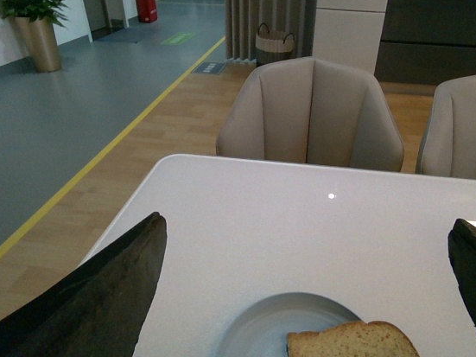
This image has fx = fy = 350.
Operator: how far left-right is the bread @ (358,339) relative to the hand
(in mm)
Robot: 89 millimeters right, more or less.
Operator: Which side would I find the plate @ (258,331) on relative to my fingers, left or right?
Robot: Pretty sure it's left.
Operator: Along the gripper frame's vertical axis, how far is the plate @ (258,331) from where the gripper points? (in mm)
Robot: Move 348 millimeters down.
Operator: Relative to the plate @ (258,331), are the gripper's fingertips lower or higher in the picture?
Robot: In the picture, the gripper's fingertips appear higher than the plate @ (258,331).
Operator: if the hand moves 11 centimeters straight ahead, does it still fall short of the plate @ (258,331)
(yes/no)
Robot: Yes.
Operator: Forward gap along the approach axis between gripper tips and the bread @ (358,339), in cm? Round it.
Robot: Roughly 16 centimeters.
